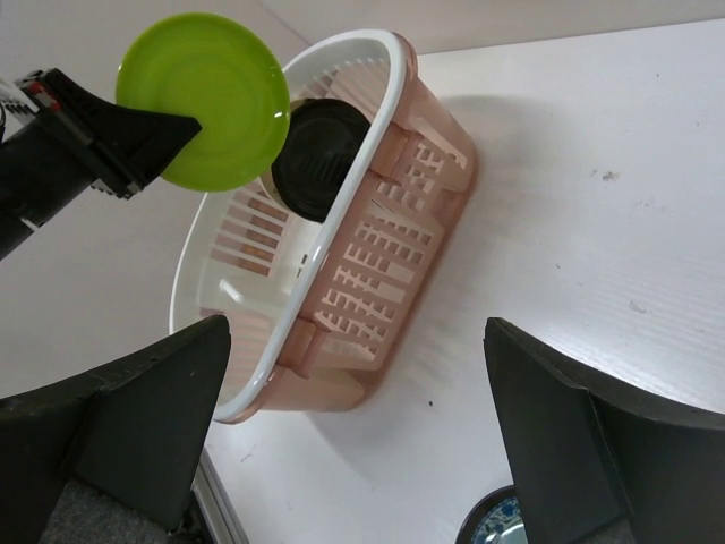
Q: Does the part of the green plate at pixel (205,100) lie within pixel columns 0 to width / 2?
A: Yes
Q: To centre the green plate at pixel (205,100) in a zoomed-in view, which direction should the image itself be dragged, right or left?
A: Right
